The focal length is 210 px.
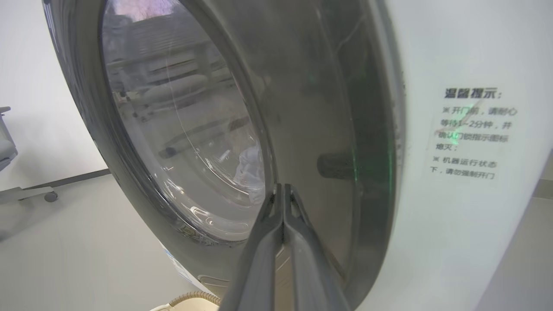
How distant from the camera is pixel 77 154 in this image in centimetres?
134.7

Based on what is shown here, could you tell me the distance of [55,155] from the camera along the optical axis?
1319 mm

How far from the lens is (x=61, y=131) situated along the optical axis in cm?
128.6

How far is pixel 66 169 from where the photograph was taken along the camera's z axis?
53.53 inches

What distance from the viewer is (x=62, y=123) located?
1.273 meters
